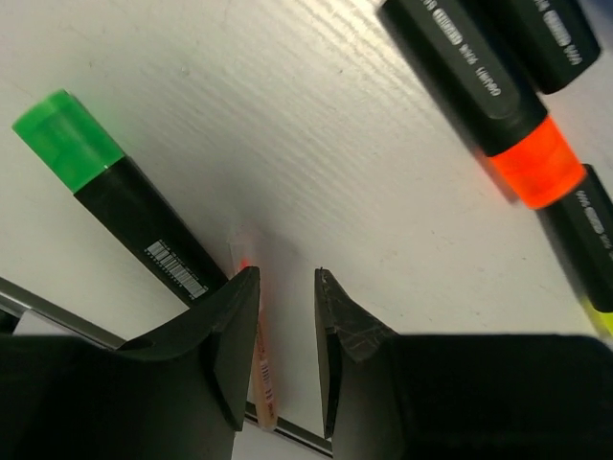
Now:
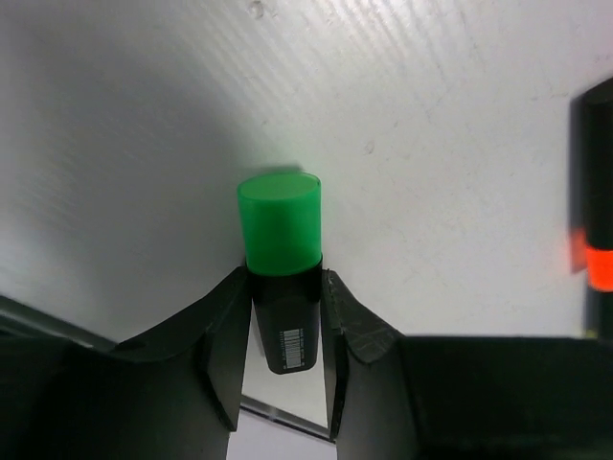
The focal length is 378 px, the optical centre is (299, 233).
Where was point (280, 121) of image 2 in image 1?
[101, 59]
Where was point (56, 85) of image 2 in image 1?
out of view
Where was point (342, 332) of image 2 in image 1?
on the gripper
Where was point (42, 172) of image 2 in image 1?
out of view
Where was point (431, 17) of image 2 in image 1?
out of view
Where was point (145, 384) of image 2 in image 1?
on the gripper
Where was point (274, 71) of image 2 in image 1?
[81, 18]
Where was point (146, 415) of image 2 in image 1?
on the gripper
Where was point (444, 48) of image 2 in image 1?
out of view
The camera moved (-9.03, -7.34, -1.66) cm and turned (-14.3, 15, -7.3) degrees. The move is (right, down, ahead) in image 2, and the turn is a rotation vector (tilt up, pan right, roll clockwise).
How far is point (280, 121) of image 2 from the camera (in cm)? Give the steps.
Same point in image 1: (101, 59)
Lens distortion: small
Without the rotation = (101, 59) rotated by (14.3, -15, 7.3) degrees = (-68, -179)
Disparity in x = -68 − 280 = -348 px
Pixels from centre = -68 − 299 = -367 px
Depth = (focal length × move right − pixels from centre × move ahead) / disparity = (378 × (-9.03) − (-367) × (-1.66)) / (-348) = (-3413.34 − 609.22) / (-348) = -4022.56 / (-348) = 11.6 cm
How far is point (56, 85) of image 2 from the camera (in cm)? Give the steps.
Same point in image 1: out of view, so can't triangulate
Depth by eye ≈ 9.7 cm
